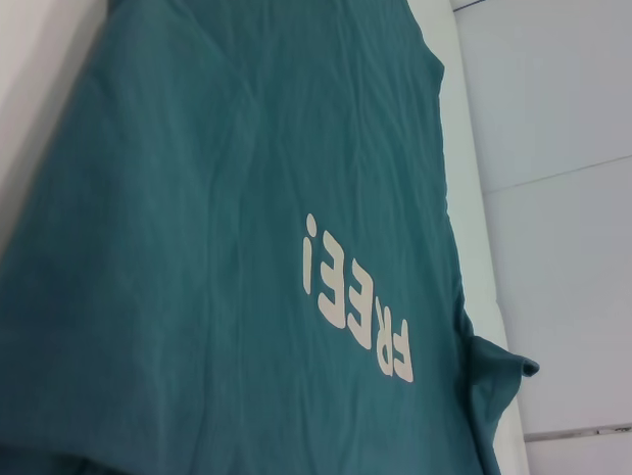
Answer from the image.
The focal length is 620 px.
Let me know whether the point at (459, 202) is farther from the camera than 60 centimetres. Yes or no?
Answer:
Yes
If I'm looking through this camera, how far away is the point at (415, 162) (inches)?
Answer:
Somewhere near 23.4 inches.
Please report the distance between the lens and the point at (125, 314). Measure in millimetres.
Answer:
Estimated at 166 millimetres.
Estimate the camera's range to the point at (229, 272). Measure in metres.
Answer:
Maybe 0.247 metres.
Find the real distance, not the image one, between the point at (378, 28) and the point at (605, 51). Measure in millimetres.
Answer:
Just about 561 millimetres.
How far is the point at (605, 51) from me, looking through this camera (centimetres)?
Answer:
98.1 centimetres or so.
